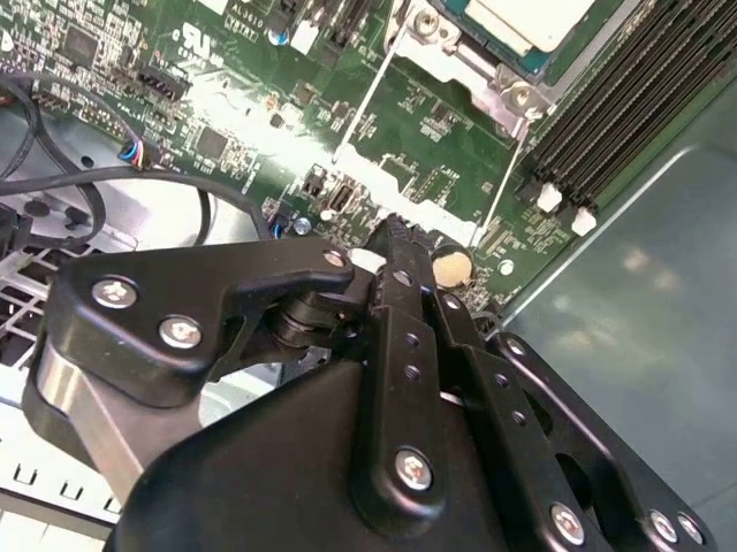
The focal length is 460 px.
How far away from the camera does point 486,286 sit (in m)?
0.231

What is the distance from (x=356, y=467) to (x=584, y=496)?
5.7 cm

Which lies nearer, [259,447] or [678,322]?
[259,447]

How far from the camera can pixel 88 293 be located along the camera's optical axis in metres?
0.067

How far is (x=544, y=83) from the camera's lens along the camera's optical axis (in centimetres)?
17.5

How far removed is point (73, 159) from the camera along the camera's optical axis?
0.213 meters

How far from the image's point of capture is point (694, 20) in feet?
0.536

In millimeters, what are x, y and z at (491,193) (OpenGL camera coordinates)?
(56, 36, -205)

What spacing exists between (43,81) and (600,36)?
0.218 metres

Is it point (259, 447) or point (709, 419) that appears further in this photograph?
point (709, 419)

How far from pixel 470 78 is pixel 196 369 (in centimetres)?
15.0

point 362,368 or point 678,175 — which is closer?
point 362,368

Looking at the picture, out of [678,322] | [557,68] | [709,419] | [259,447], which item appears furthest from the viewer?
[557,68]

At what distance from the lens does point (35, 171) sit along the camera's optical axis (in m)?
0.206

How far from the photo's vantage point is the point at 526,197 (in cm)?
19.0

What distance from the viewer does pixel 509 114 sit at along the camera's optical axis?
17.9 centimetres

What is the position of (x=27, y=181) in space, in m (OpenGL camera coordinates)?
(-0.139, 0.038, -0.184)

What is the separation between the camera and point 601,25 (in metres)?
0.166

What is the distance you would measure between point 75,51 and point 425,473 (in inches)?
7.93

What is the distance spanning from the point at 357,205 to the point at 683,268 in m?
0.130

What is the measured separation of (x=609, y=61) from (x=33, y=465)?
10.96 inches

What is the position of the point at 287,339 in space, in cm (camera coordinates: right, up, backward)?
(-1.9, -1.6, -10.9)

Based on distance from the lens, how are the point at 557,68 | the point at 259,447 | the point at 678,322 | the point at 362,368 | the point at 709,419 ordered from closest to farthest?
the point at 259,447 < the point at 362,368 < the point at 709,419 < the point at 678,322 < the point at 557,68
